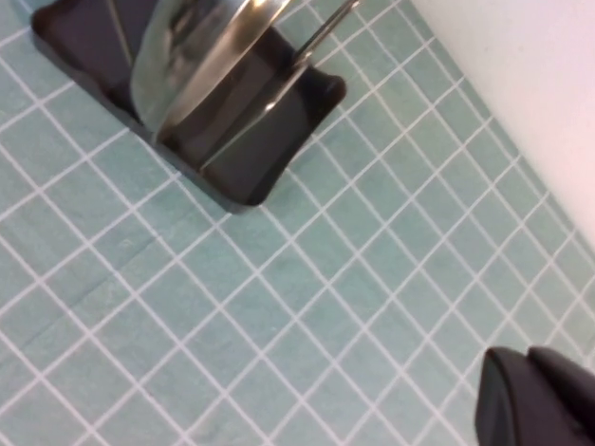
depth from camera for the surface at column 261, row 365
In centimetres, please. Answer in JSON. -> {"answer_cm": 43.7}
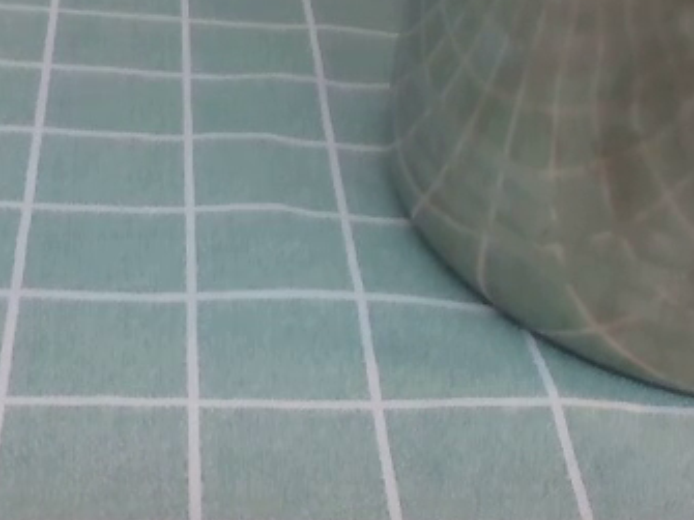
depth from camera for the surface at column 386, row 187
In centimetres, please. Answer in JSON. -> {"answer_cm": 42.4}
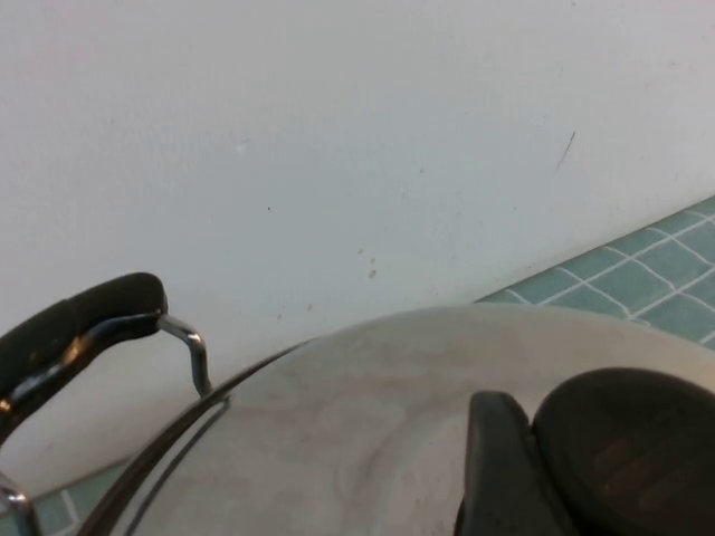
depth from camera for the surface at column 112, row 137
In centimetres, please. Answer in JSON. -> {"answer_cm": 26.8}
